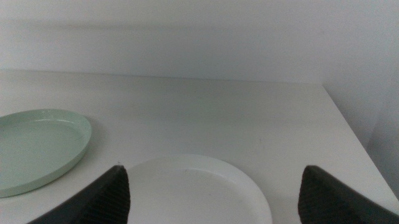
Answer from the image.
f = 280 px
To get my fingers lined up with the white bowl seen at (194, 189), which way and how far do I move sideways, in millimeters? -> 12 mm left.
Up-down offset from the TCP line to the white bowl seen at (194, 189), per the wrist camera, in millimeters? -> 130 mm down.
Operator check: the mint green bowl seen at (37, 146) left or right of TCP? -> Left.
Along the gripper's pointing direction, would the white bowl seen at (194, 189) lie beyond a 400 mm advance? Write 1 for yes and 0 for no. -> 0
